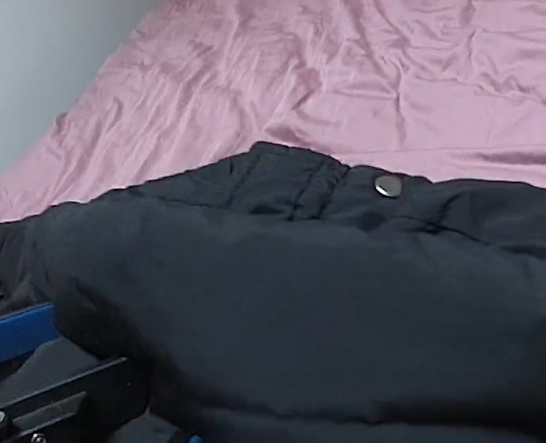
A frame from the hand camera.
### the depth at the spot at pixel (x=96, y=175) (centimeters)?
~59.2 cm.

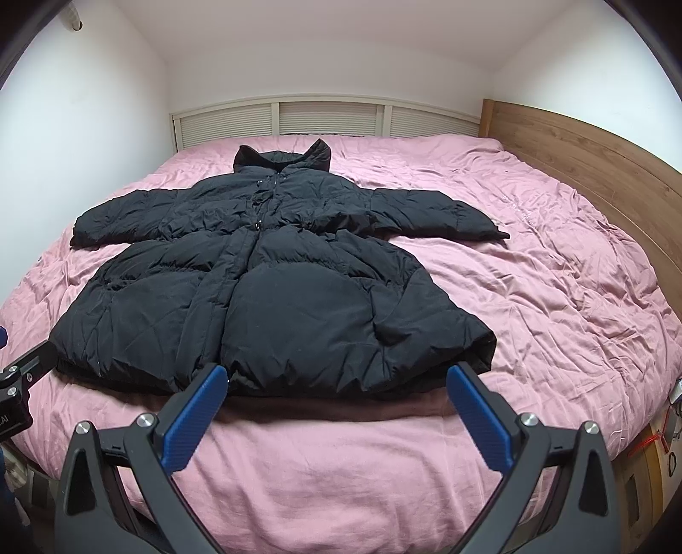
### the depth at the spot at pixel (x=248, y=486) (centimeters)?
~16.9 cm.

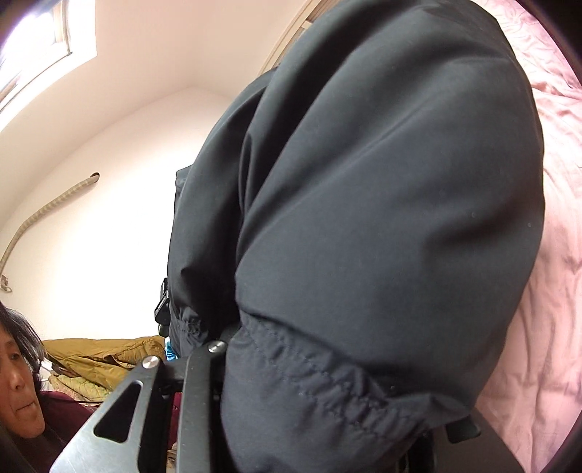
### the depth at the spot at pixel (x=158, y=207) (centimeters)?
~104.7 cm.

